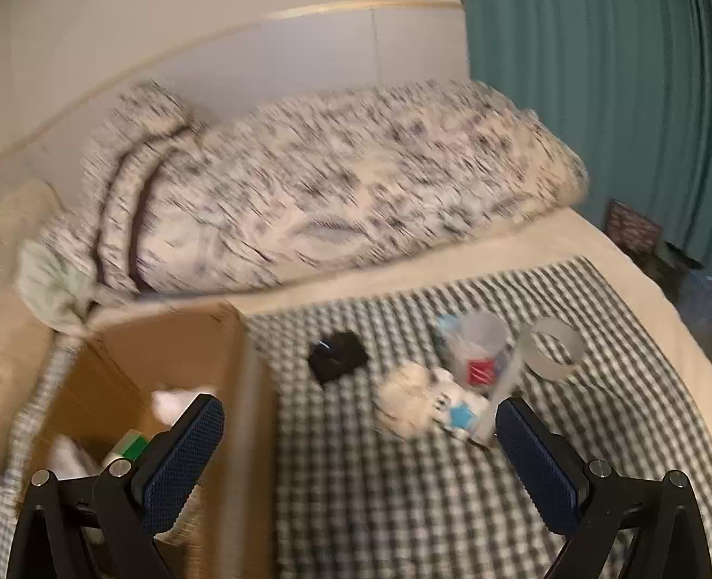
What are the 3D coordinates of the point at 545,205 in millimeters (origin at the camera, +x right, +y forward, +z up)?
(391, 590, 178)

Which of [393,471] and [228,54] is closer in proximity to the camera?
[393,471]

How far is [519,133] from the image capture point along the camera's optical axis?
61.6 centimetres

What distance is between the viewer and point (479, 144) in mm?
590

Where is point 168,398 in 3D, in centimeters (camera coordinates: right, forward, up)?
(-23.0, 34.0, -13.0)

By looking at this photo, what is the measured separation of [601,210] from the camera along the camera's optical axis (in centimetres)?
143.8

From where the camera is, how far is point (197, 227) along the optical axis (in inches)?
19.52

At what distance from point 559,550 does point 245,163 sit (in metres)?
0.706

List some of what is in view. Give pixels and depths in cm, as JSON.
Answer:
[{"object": "cardboard box", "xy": [173, 360], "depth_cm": 34.3}]

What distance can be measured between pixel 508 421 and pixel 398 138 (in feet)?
2.310

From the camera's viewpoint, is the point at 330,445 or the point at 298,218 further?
the point at 298,218

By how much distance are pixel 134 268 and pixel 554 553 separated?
70.8 centimetres

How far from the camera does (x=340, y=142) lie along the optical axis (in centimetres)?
65.0

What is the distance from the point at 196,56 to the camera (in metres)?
0.890

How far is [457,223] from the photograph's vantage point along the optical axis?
556mm

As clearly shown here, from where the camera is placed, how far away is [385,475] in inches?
11.47

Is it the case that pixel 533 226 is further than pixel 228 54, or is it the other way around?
pixel 228 54

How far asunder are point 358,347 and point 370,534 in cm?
22.3
